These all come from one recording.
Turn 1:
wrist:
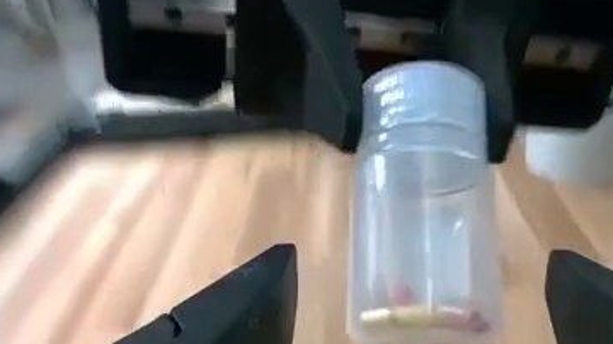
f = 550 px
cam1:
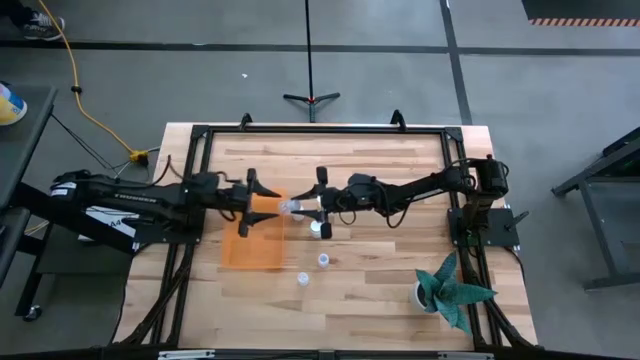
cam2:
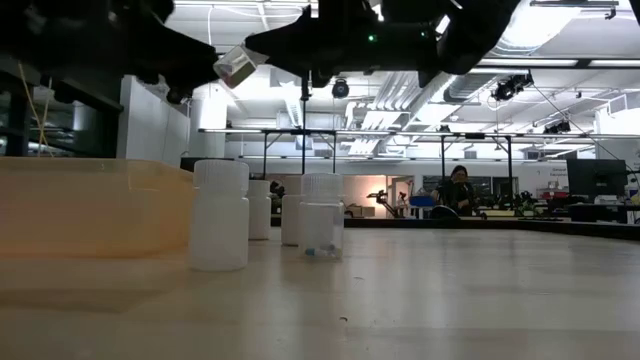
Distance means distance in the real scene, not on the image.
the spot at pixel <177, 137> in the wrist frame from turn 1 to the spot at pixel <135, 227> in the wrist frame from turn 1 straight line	8.5 in
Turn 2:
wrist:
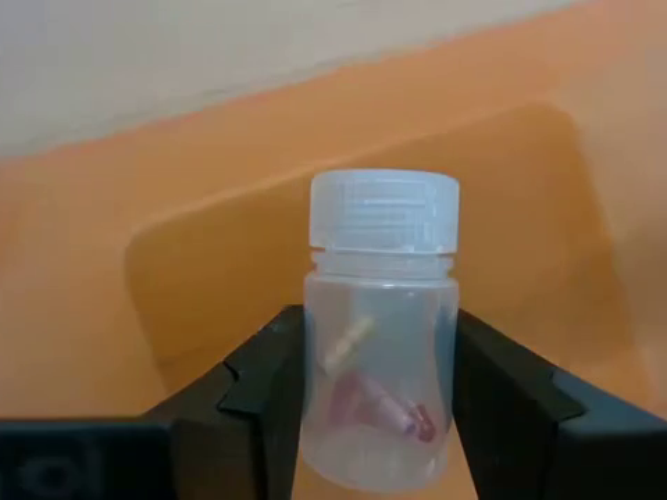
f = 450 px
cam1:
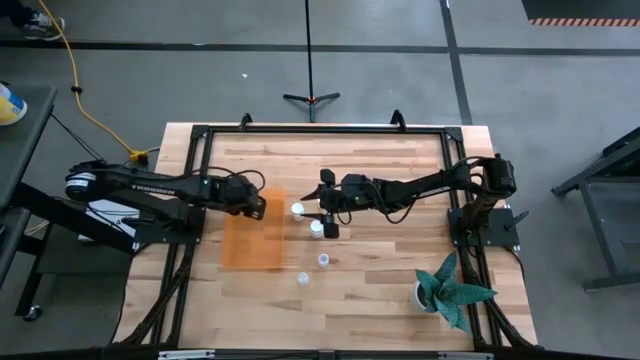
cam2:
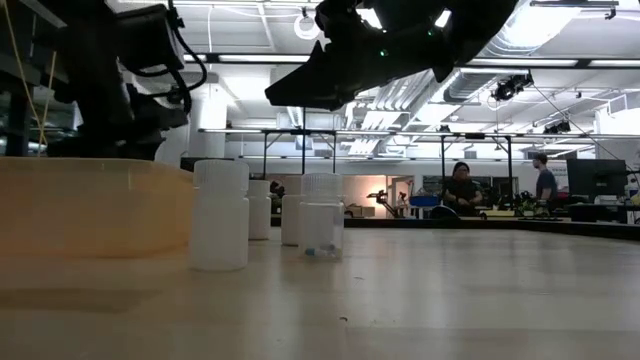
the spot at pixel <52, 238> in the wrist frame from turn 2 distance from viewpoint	5.3 in
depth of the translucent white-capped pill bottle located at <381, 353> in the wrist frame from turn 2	3.5 in
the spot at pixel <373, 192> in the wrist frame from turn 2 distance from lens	3.6 in
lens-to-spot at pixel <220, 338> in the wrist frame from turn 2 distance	5.6 in
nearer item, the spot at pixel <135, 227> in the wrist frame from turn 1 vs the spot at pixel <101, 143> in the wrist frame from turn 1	the spot at pixel <135, 227> in the wrist frame from turn 1
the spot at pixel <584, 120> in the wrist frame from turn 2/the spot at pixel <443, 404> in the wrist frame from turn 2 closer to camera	the spot at pixel <443, 404> in the wrist frame from turn 2
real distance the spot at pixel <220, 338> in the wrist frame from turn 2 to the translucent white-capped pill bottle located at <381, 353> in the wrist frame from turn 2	2.8 in
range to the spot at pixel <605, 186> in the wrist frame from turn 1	20.2 in
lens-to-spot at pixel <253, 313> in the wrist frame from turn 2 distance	5.7 in
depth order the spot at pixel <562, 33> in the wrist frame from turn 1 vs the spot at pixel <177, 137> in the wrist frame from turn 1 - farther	the spot at pixel <177, 137> in the wrist frame from turn 1
